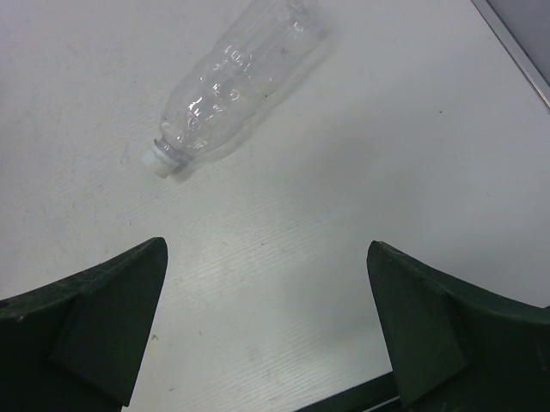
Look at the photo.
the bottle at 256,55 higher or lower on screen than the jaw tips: Higher.
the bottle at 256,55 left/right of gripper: Left.
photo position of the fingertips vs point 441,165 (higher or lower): Lower.
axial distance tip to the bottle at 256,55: 23 cm.
